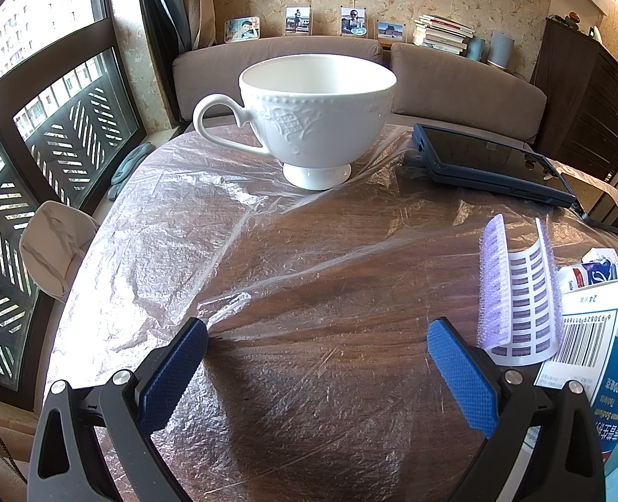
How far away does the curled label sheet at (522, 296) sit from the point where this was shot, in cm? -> About 10.9 cm.
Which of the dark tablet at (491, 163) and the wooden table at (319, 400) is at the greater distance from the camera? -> The dark tablet.
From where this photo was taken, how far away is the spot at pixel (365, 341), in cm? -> About 10.6 cm.
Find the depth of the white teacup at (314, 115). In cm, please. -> About 10.1 cm.
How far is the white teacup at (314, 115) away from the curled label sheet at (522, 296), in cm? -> About 14.1 cm.
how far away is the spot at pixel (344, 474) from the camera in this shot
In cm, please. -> About 7.4 cm.
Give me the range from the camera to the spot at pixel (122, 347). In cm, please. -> About 10.2 cm.
